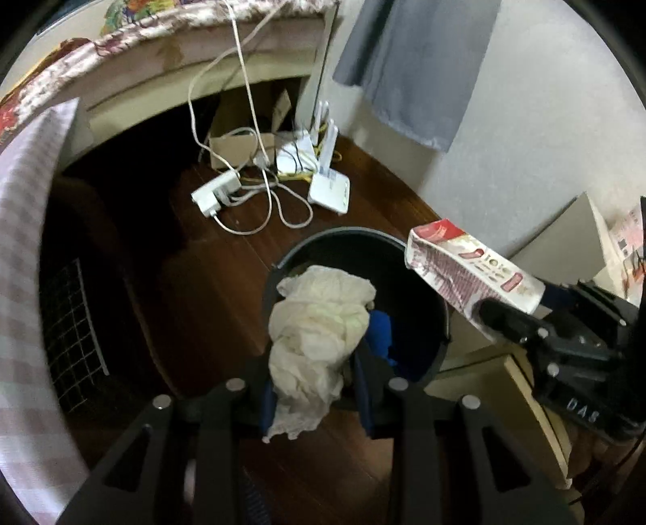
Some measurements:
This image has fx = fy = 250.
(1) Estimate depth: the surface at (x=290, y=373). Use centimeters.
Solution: I'd estimate 8.9 centimeters.
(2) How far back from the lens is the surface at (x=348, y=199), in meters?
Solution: That's 0.665 meters.
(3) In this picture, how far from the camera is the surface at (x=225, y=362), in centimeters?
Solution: 44.7 centimeters.
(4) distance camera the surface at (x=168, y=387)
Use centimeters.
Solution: Somewhere near 32.7 centimeters.
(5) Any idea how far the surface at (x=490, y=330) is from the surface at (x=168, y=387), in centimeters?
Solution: Best guess: 43.8 centimeters.
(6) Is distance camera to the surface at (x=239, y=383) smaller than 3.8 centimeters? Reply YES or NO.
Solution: NO
